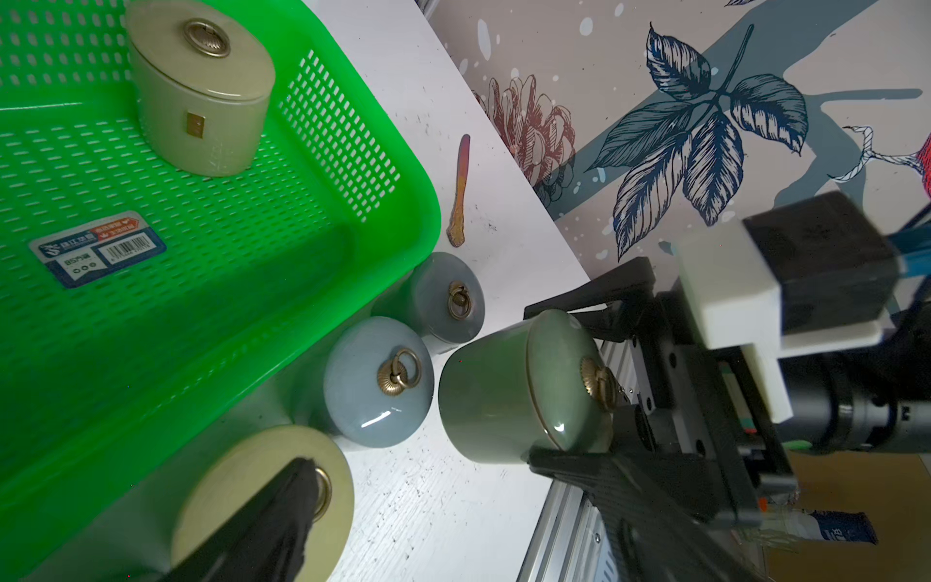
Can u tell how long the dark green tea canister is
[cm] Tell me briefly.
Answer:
Looks like 10.5 cm.
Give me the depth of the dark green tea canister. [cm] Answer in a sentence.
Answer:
I'd estimate 17.3 cm.
